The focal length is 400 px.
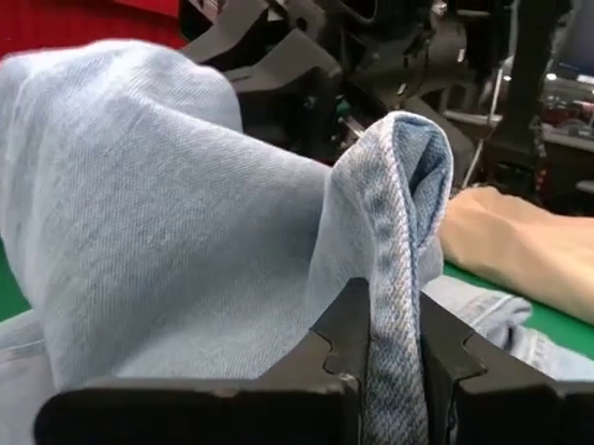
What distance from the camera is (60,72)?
0.13m

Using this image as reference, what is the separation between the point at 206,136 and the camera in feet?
0.41

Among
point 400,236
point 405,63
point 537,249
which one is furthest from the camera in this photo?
point 537,249

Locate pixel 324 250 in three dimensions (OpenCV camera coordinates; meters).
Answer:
(0.009, 0.008, 0.119)

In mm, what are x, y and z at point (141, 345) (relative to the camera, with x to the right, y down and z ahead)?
(-49, 39, 130)

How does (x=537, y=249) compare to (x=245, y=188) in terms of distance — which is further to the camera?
(x=537, y=249)

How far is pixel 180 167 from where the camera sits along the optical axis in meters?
0.12

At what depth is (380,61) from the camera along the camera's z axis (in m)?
0.18

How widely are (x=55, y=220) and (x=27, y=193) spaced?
0.02m

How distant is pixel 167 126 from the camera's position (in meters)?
0.12

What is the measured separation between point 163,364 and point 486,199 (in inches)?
22.10

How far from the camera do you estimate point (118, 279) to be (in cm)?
12.4

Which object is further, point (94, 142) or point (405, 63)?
point (405, 63)

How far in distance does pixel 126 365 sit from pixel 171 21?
0.31 metres

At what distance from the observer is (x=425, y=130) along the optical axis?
0.346ft

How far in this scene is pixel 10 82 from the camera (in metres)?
0.14

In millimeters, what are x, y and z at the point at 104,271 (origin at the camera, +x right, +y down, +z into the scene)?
(-57, 15, 123)

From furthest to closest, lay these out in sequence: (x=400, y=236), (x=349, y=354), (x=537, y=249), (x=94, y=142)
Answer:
1. (x=537, y=249)
2. (x=94, y=142)
3. (x=400, y=236)
4. (x=349, y=354)

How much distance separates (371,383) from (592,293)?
384mm

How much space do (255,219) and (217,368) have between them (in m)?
0.05

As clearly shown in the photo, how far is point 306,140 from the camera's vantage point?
17.3cm

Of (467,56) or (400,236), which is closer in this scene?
(400,236)

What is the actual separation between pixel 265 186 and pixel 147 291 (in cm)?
4.8
